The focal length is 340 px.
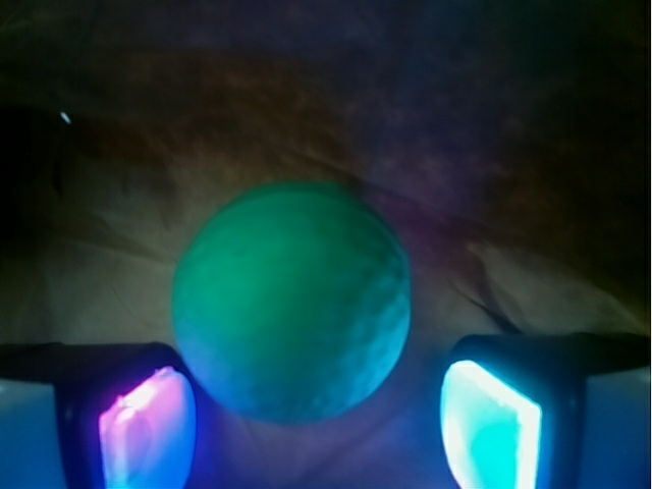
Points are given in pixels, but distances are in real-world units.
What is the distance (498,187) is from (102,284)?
0.085 metres

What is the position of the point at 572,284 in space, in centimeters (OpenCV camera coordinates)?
(5.4, 0.7, 6.6)

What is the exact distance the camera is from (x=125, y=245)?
7.5 cm

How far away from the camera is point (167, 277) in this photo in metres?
0.075

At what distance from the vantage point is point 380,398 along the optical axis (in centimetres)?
6.8

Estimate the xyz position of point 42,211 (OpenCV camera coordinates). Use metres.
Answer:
(-0.061, -0.009, 0.072)

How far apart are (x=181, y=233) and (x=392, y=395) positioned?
0.058m

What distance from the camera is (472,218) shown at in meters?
0.068

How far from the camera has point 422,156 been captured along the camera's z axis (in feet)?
0.210

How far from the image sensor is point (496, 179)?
6.2cm

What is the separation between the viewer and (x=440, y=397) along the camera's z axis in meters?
0.069

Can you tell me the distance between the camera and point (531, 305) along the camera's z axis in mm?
71

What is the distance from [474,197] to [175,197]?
0.208 feet

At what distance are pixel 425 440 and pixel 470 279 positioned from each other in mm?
36
